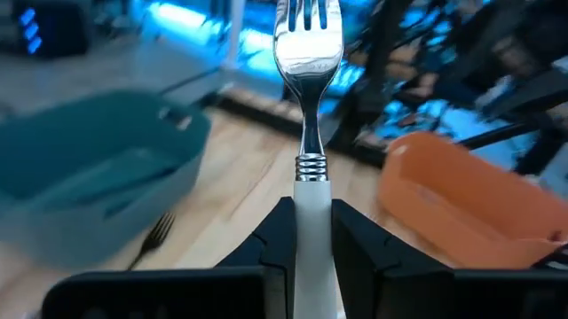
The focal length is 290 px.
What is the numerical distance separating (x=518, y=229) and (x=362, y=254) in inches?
23.47

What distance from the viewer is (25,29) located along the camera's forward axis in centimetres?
233.7

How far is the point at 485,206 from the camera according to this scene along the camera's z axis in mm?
542

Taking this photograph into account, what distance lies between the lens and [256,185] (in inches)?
20.30

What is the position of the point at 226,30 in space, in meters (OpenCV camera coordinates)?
(-0.724, -1.586, 3.438)

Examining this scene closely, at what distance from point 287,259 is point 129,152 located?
20.17 inches

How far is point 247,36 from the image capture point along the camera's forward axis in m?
3.430

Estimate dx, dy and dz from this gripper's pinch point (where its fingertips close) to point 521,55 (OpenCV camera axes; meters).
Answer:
(0.197, -0.113, 0.141)

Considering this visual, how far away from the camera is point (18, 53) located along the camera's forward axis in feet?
8.119

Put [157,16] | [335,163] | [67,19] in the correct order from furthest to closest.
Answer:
[157,16]
[67,19]
[335,163]

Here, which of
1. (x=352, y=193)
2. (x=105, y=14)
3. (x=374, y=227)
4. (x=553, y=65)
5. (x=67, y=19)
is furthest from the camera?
(x=105, y=14)

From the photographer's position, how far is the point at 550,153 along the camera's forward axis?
1.705 ft

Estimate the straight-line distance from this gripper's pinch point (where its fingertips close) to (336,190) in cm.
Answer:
45.8

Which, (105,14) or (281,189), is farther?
(105,14)

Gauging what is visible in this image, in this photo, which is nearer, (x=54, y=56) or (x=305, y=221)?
(x=305, y=221)

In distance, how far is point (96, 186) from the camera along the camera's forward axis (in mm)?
425

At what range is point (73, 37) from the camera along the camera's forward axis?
2.579 metres

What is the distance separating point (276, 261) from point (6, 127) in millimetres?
421

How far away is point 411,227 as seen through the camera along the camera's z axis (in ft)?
1.642

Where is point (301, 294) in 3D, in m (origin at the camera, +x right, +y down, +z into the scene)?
(0.005, 0.044, 0.095)

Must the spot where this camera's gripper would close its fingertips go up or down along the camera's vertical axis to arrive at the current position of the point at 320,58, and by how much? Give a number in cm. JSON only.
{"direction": "up", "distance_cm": 5.7}

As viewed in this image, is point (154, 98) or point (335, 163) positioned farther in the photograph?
point (335, 163)

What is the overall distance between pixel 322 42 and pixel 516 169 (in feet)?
2.075

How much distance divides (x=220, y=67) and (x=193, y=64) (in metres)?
0.295

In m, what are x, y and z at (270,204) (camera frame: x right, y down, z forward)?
(-0.028, 0.070, 0.483)

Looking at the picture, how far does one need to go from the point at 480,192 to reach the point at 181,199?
1.779ft

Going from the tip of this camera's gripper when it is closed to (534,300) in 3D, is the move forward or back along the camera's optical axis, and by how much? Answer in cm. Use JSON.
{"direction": "back", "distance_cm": 7.4}
